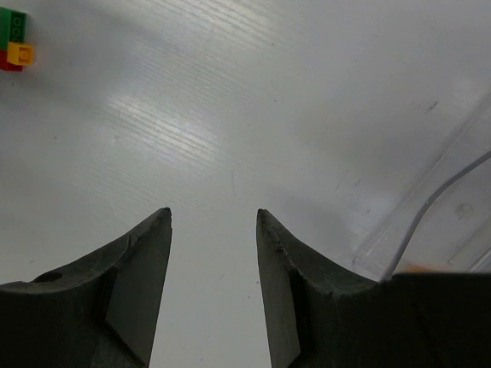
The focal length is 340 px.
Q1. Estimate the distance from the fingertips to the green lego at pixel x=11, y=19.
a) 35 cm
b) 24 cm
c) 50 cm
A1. b) 24 cm

